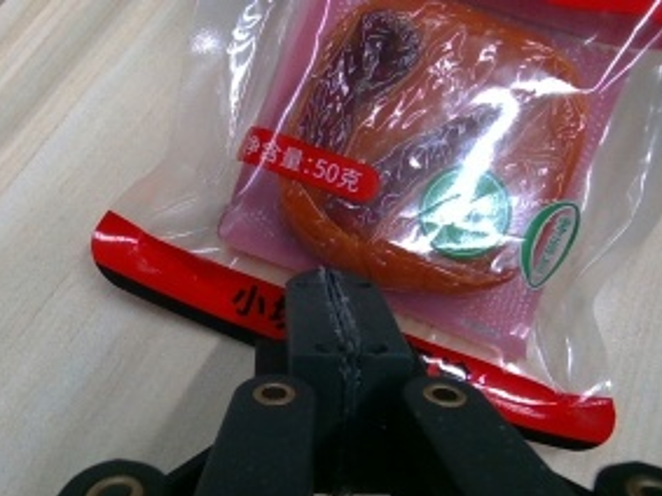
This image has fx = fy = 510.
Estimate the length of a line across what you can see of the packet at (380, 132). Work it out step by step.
Actual span ≈ 13.0 cm
Opposite edges: (187, 67), (653, 224)
Span in pixels = √((653 − 187)² + (224 − 67)²) = 492 px
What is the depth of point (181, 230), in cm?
11.5
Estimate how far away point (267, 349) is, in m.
0.085
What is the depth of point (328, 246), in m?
0.089
